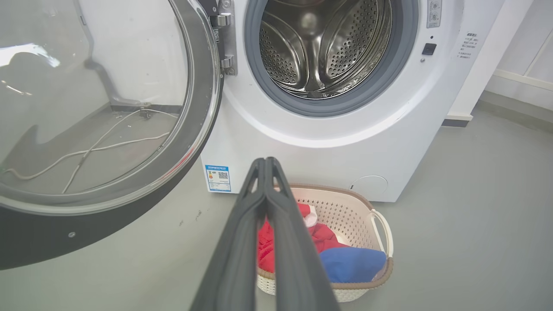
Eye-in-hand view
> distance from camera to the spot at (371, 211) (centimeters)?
~50.1 cm
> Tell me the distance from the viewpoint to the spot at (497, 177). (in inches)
~32.7 in
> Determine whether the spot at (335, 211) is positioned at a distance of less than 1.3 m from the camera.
Yes
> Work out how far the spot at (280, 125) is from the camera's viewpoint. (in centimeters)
~54.8 cm
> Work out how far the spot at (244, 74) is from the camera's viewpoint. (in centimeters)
~47.8 cm
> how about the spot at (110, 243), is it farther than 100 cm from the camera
No
